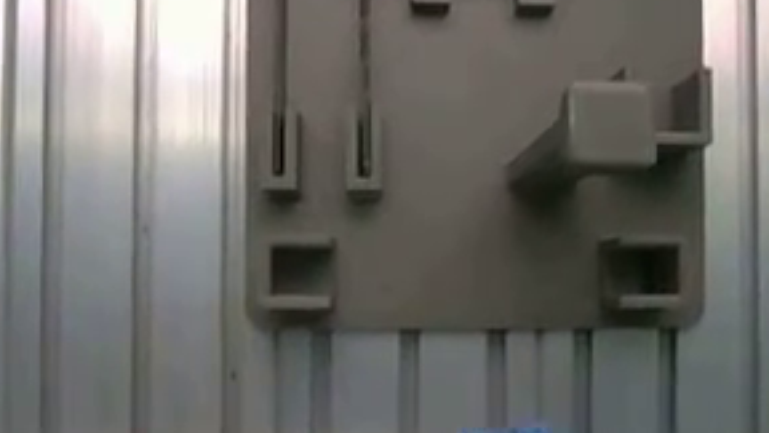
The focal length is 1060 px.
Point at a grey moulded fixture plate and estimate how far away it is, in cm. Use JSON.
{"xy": [473, 97], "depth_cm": 47.6}
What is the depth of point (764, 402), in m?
0.49
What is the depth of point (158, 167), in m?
0.47
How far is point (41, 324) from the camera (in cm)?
46.6
